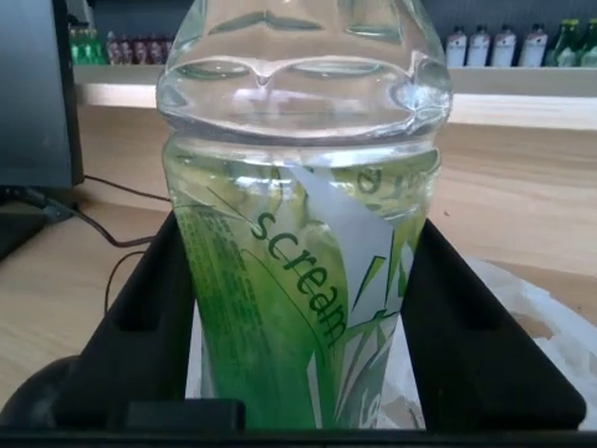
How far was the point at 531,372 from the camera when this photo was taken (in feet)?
0.24

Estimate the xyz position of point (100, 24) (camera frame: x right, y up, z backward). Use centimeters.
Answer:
(-86.1, 86.9, -170.4)

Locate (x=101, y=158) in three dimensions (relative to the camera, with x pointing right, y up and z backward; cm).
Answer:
(-24.3, 8.1, -48.6)

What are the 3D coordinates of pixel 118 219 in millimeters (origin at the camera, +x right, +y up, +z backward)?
(-217, 5, -478)

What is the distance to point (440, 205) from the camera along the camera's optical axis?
1.304 feet

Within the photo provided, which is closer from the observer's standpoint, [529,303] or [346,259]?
[346,259]

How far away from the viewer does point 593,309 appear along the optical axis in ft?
1.15

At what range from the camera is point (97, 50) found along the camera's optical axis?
1.60 metres

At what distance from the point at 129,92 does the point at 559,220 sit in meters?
0.38

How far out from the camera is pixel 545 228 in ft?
1.25

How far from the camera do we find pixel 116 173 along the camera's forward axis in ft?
1.60

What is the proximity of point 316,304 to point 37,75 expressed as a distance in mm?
323

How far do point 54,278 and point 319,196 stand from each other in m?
0.39

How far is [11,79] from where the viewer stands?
30.3 centimetres

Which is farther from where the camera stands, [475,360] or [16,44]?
[16,44]

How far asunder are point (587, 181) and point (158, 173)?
16.61 inches

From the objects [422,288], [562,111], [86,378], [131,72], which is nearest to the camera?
[86,378]

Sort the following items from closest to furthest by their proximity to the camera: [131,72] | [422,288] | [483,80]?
[422,288] < [483,80] < [131,72]

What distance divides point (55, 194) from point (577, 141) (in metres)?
0.55

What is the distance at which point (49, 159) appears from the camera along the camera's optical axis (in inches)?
12.40

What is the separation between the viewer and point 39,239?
0.44m

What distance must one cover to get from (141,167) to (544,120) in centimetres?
40.2

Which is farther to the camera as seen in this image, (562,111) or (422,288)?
(562,111)
